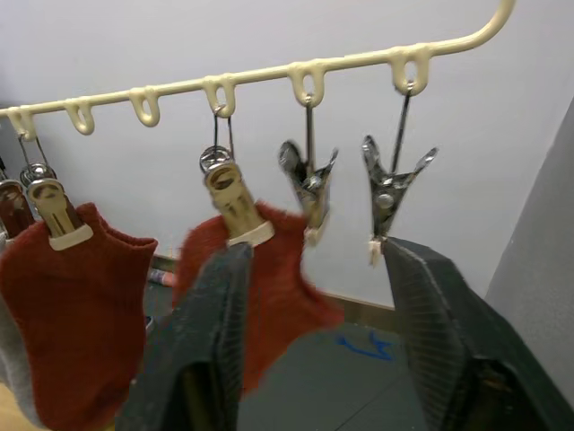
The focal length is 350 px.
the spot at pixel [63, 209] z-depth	7.6 in
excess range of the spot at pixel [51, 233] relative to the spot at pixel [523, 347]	5.2 in
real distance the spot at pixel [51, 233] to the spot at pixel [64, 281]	1.4 in
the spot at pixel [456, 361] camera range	2.5 in
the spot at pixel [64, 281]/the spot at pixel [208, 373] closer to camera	The spot at pixel [208, 373]
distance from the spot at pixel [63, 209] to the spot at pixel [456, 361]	8.1 in
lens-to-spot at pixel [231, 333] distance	2.7 in
